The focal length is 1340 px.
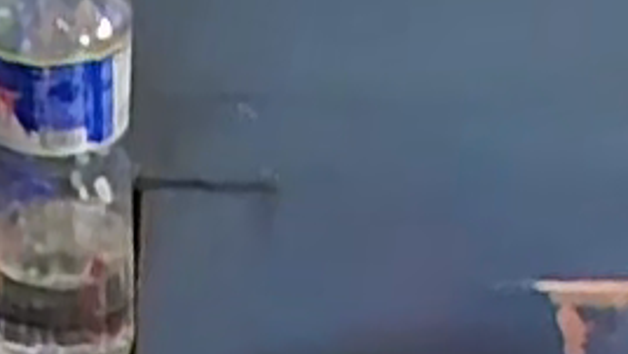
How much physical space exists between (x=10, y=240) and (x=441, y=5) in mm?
310

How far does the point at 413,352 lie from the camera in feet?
3.807

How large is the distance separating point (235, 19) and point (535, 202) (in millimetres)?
353

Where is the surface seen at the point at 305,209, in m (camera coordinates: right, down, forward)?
(-0.007, 0.025, 1.034)

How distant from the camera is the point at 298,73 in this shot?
2.962ft

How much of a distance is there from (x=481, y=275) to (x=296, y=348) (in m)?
0.166

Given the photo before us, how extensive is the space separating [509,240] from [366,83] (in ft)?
0.816

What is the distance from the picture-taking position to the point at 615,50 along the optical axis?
93.5cm

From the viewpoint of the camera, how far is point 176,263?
1036mm

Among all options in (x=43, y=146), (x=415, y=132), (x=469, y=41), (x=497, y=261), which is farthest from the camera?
(x=497, y=261)

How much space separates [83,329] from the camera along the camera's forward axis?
83.4 cm

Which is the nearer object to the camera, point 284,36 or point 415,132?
point 284,36

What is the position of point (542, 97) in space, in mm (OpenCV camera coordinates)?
(162, -57, 981)

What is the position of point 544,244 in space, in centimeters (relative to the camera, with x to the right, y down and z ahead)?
(18.8, 5.6, 112.3)

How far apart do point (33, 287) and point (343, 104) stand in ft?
0.893

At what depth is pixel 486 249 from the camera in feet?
3.662

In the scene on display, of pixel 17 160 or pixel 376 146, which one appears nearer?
pixel 17 160

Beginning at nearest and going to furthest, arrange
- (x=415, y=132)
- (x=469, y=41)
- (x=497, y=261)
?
1. (x=469, y=41)
2. (x=415, y=132)
3. (x=497, y=261)

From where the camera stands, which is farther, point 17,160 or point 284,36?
point 284,36

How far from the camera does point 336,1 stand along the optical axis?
0.835 m

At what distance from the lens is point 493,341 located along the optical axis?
3.887 feet

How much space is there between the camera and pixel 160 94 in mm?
905
